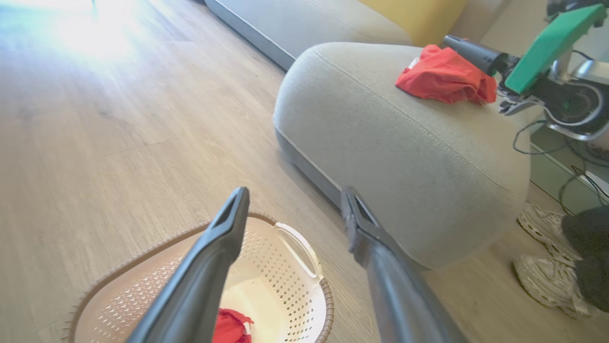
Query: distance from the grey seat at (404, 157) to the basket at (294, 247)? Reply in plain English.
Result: About 26.1 cm apart.
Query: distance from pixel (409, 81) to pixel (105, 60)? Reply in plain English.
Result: About 95.8 cm apart.
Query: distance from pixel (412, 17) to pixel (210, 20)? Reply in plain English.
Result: About 108.0 cm apart.
